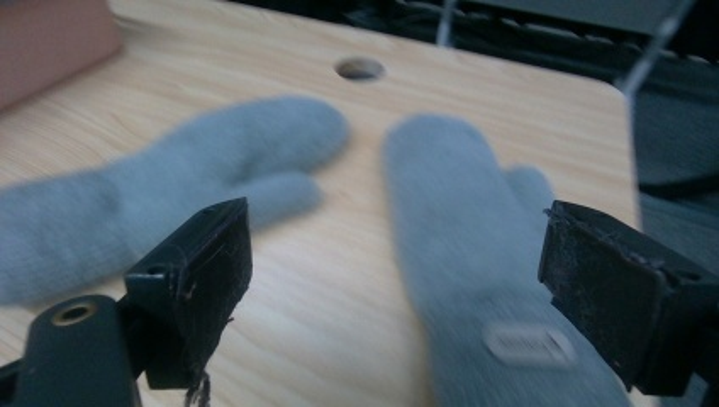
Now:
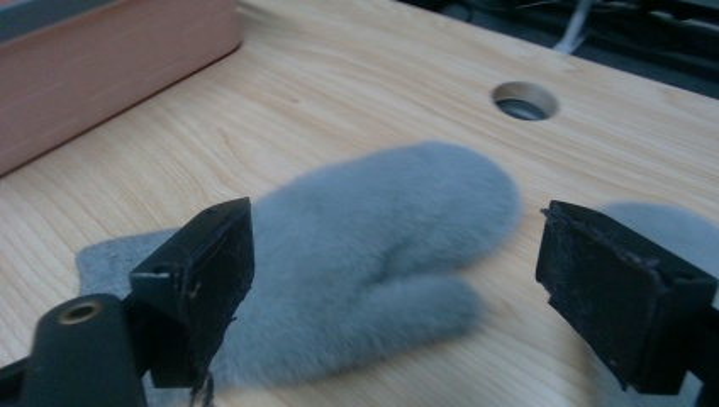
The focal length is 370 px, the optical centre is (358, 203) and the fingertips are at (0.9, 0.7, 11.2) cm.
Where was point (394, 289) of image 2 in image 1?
[253, 184]
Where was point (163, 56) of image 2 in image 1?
[47, 58]
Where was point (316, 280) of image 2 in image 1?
[192, 180]
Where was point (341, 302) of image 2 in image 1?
[213, 191]
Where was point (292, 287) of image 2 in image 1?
[174, 187]
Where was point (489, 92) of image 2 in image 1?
[332, 65]
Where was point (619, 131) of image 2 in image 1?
[426, 82]
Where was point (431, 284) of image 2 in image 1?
[280, 178]
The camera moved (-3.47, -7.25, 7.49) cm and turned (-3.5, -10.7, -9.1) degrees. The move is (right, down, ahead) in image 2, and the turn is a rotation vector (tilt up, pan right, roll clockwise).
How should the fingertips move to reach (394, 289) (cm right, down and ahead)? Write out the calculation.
Same point in image 1: (253, 184)
Lens distortion: small
Corrected for the turn = (253, 184) rotated by (3.5, 10.7, 9.1) degrees = (330, 152)
Disparity in y = 152 − 289 = -137 px
Pixels from centre = 152 − 203 = -51 px
Depth = (focal length × move down − pixels from centre × move ahead) / disparity = (370 × (-7.25) − (-51) × 7.49) / (-137) = (-2682.5 − (-381.99)) / (-137) = -2300.51 / (-137) = 16.8 cm
Right of the camera = (x − centre x) × depth / focal length = (394 − 358) × 16.8 / 370 = 1.6 cm
Down from the camera = (y − centre y) × depth / focal length = (289 − 203) × 16.8 / 370 = 3.9 cm
From the fingertips = (right, down, depth) − fingertips = (1.6, 3.9, 16.8) − (0.9, 0.7, 11.2) = (0.7, 3.2, 5.6) cm
Between the fingers? no
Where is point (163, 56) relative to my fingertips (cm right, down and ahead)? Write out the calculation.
Same point in image 1: (47, 58)
Lens distortion: small
Corrected for the turn = (47, 58) rotated by (3.5, 10.7, 9.1) degrees = (168, 12)
Disparity in y = 12 − 56 = -44 px
Pixels from centre = 12 − 203 = -191 px
Depth = (focal length × move down − pixels from centre × move ahead) / disparity = (370 × (-7.25) − (-191) × 7.49) / (-44) = (-2682.5 − (-1430.59)) / (-44) = -1251.91 / (-44) = 28.5 cm
Right of the camera ≈ -15.2 cm
Down from the camera ≈ -11.4 cm
From the fingertips = (right, down, depth) − fingertips = (-15.2, -11.4, 28.5) − (0.9, 0.7, 11.2) = (-16.1, -12.1, 17.3) cm
Between the fingers? no
